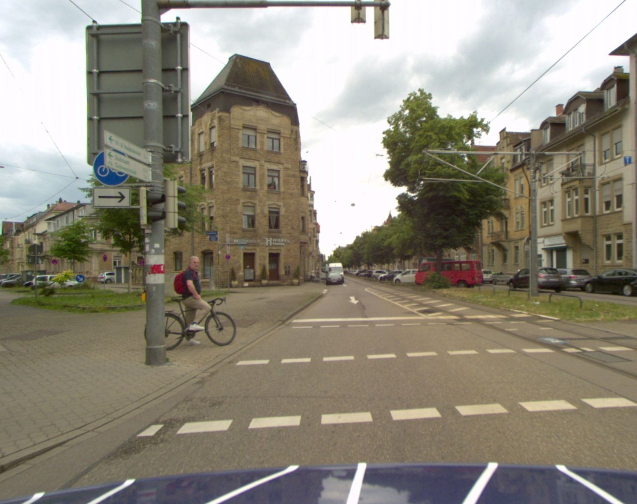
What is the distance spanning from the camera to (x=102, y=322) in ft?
38.6

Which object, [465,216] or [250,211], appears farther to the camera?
[250,211]

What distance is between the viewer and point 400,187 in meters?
25.0

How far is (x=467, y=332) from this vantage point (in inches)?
377

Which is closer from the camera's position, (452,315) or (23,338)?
(23,338)

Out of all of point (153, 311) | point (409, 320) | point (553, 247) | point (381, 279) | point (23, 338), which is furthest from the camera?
point (381, 279)

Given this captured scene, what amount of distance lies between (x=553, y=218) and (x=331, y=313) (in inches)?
1202

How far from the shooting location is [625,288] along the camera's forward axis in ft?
59.1

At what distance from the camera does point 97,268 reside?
59.4 metres

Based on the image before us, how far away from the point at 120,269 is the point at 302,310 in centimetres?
4940

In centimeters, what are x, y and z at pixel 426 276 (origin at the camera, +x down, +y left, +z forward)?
(175, -775, 2647)

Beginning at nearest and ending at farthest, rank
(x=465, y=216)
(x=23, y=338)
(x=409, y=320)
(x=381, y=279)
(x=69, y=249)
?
(x=23, y=338), (x=409, y=320), (x=465, y=216), (x=69, y=249), (x=381, y=279)

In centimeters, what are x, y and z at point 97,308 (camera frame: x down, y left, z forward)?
(193, 736, 1401)

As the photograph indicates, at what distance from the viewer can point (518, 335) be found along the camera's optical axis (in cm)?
893

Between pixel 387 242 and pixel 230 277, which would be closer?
pixel 230 277

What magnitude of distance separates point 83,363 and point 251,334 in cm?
363

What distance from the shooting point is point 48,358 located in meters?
7.58

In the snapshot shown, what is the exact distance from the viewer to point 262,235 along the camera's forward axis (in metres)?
35.4

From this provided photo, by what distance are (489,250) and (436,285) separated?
24977 millimetres

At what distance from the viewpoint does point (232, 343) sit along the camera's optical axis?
26.6ft

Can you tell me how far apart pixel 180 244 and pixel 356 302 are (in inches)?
1023

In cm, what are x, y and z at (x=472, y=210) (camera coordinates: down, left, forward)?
(-268, -997, 2392)

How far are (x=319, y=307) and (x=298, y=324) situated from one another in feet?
14.8
